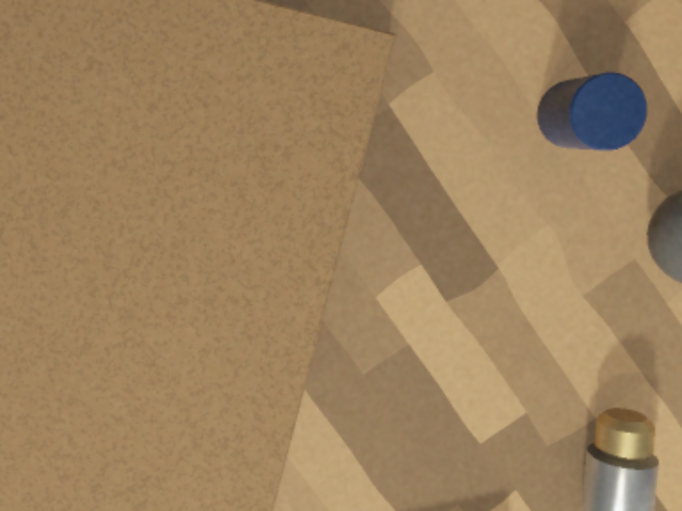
Along the camera's viewing axis, the cylinder at <593, 113> is 22 cm out.
Measured from the camera, the plug at <620, 479> is 25 cm away.
The depth at the box at <54, 246> is 23 cm.
Between point <622, 381> and point <93, 324>, the one more in the foreground is point <93, 324>.
